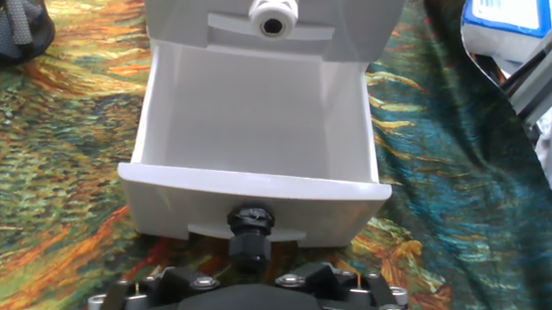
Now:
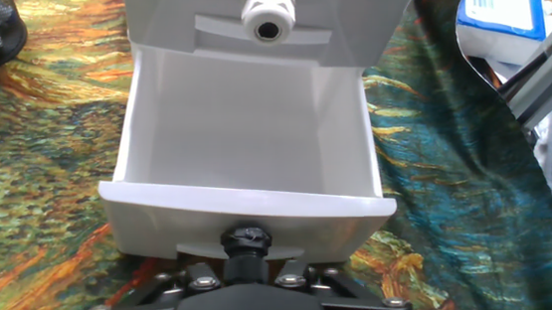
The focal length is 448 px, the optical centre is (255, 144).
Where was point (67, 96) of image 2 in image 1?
[90, 89]
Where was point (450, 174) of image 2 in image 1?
[452, 167]
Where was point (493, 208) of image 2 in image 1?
[493, 199]
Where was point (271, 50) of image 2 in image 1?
[276, 45]
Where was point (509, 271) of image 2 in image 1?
[507, 260]
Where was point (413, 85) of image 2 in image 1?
[419, 82]
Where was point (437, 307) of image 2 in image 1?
[434, 291]
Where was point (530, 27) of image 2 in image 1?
[536, 26]
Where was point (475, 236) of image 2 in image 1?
[475, 226]
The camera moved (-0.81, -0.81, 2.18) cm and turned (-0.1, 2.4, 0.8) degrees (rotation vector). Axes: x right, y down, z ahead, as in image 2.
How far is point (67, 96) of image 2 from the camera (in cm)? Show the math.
Match in image 1: (90, 89)
Lens distortion: small
Corrected for the turn = (90, 89) rotated by (0.1, -2.4, -0.8) degrees = (68, 90)
Parallax in y = 90 - 96 = -6 px, too small to triangulate
Depth ≈ 37.8 cm
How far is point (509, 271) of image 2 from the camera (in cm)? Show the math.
Match in image 1: (507, 260)
Lens distortion: small
Corrected for the turn = (507, 260) rotated by (0.1, -2.4, -0.8) degrees = (484, 253)
Parallax in x = 484 - 509 = -25 px
Pixels from centre = 484 - 255 = 229 px
Depth = (focal length · move right - pixels from centre · move ahead) / parallax = (448 · (-0.81) - 229 · 2.18) / (-25) = (-362.88 - 499.22) / (-25) = -862.1 / (-25) = 34.5 cm
